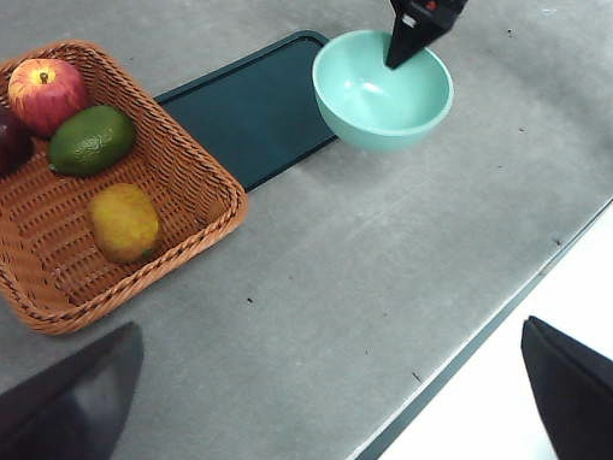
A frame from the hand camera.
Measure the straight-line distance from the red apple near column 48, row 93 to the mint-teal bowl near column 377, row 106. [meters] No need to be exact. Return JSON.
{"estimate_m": 0.31}
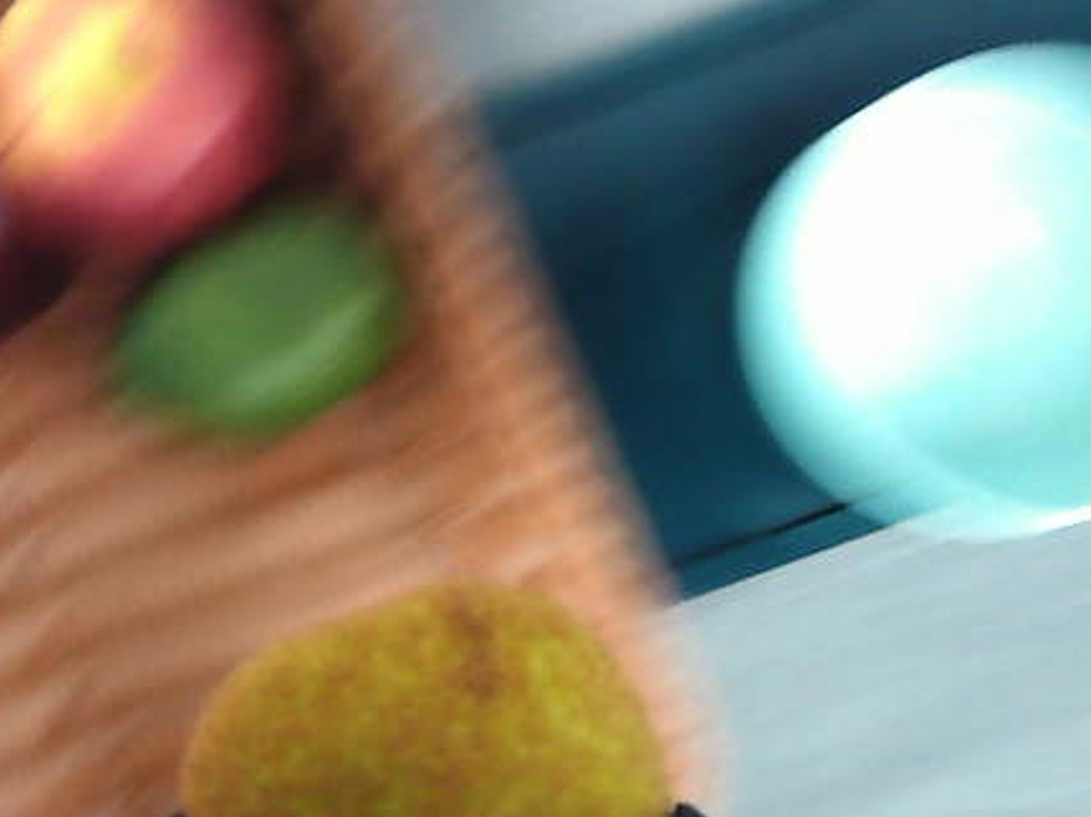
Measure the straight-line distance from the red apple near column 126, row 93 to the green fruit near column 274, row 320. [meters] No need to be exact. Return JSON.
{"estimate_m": 0.06}
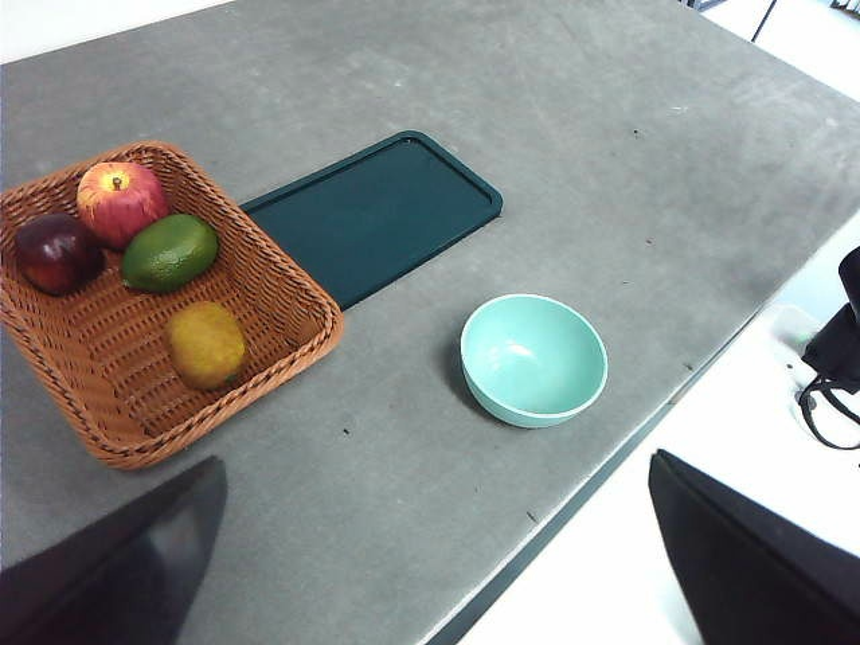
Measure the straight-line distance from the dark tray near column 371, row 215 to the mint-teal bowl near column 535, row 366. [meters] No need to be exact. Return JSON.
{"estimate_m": 0.23}
